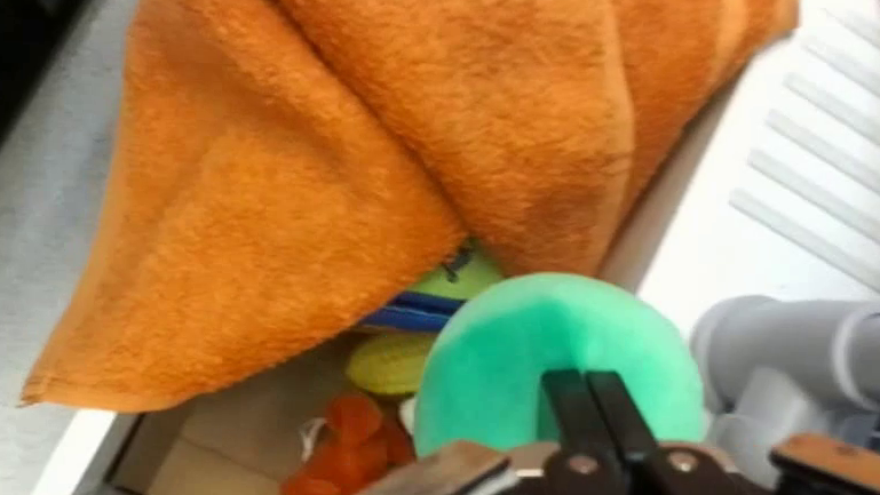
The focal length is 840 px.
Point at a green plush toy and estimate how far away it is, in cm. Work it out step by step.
Location: (548, 321)
Edges: (424, 366), (689, 353)
Size in pixels = sqrt((689 - 424)^2 + (366 - 353)^2) = 265 px
Actual size ≈ 5.6 cm
Depth = focal length * actual size / size in pixels = 840 * 5.6 / 265 = 17.8 cm
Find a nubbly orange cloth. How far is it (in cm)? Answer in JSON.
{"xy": [411, 93], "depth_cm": 24.6}
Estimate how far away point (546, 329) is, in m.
0.171
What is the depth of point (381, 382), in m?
0.351
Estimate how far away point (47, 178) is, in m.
0.781
